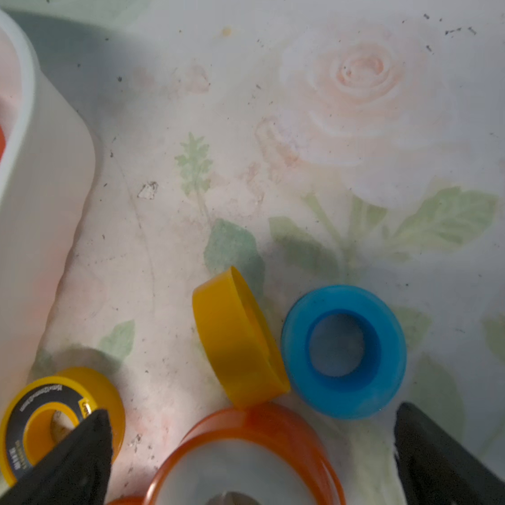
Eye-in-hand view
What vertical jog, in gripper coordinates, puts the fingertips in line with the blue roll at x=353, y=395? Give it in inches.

1.1 inches down.

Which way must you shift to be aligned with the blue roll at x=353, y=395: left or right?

Right.

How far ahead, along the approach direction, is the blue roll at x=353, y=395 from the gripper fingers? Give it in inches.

Approx. 1.2 inches.

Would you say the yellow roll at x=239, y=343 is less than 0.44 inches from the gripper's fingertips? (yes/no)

No.

